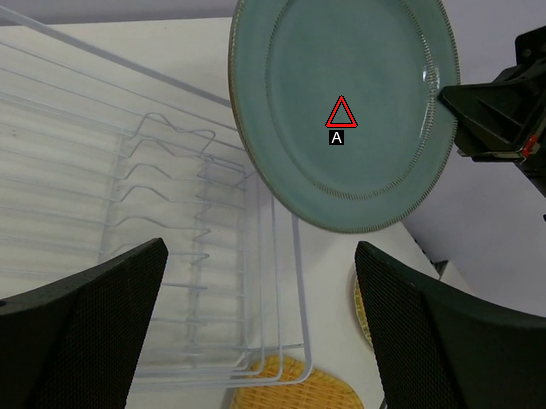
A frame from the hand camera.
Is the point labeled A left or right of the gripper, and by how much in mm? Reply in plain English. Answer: Roughly 58 mm to the right.
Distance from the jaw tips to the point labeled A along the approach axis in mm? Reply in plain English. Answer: Around 141 mm forward.
